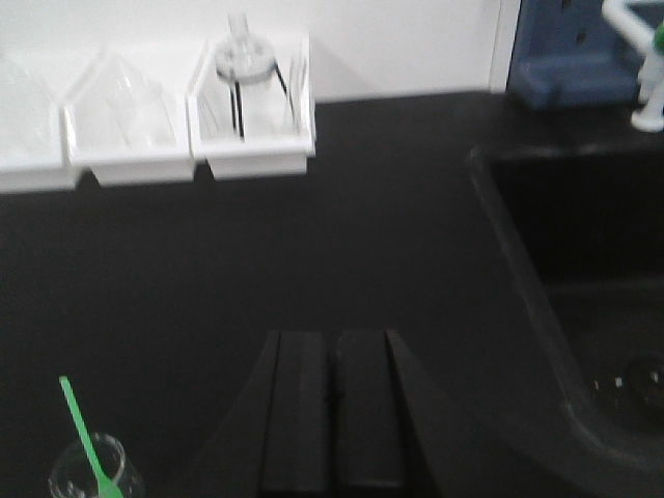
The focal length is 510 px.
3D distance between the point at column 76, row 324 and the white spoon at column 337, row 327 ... Not in frame
